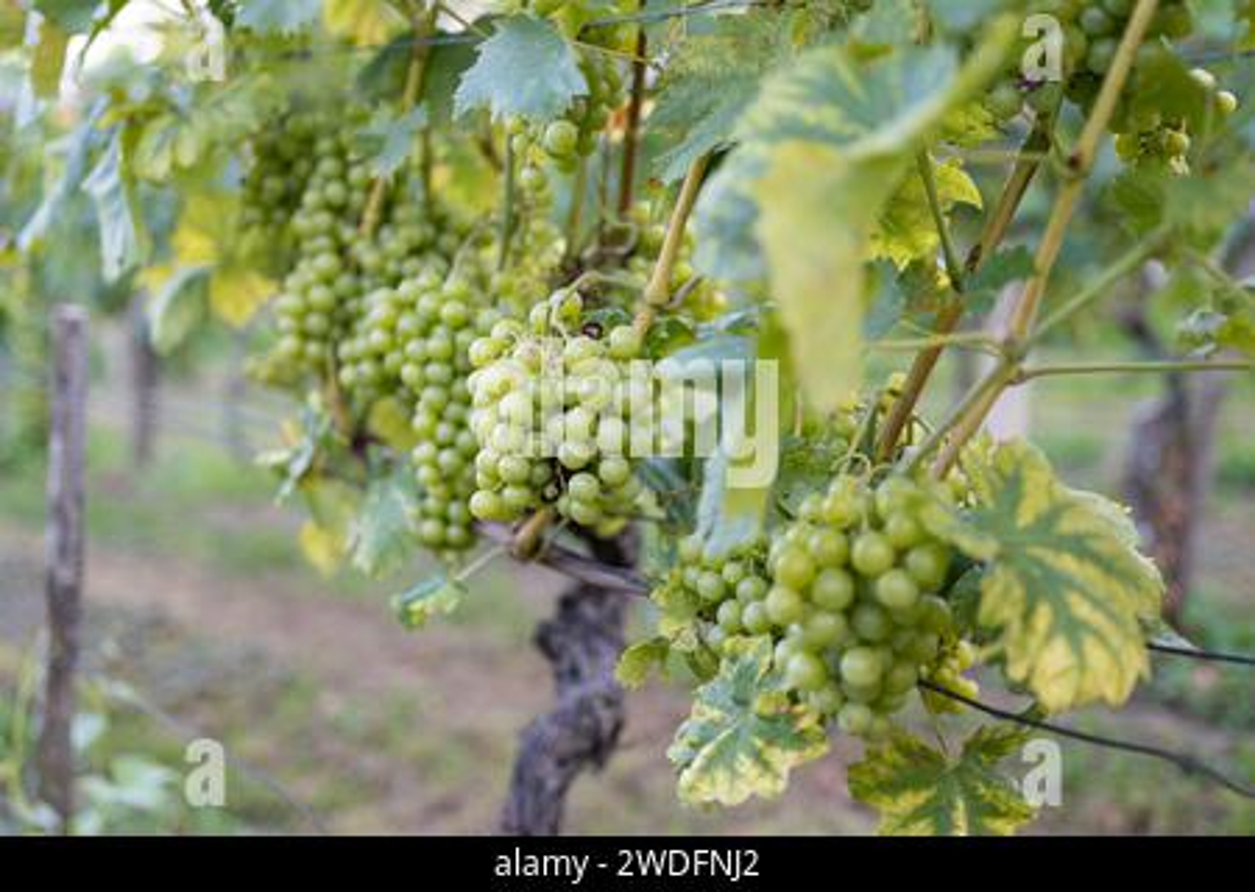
Question: Kindly provide the distance between the grapevine stem near (x=971, y=266) and the grape cluster near (x=428, y=386). Reply in plain English.
Answer: Just about 442 mm.

Question: hey which is further back, the yellowing grape leaf near (x=835, y=185) or the bunch of green grapes near (x=843, y=586)
Reply in plain English.
Answer: Looks like the bunch of green grapes.

Question: Looking at this photo, what's the depth of the grapevine stem near (x=971, y=266)? Reply in plain English.
Answer: Depth: 979 mm.

Question: How far away does the grape cluster near (x=428, y=386) sit from the point where this was shot? Reply in plain English.
Answer: The camera is 1294 mm from the grape cluster near (x=428, y=386).

Question: Could you check if the spot at pixel (x=587, y=439) is closer to the camera than 600 mm?
Answer: No

Question: Estimate the camera's range to the spot at pixel (x=319, y=202). Reply in plain English.
Answer: Roughly 1469 mm from the viewpoint.

Question: What's the camera depth reading for the spot at pixel (x=1016, y=550)? Reply in plain English.
Answer: I'd say 887 mm.

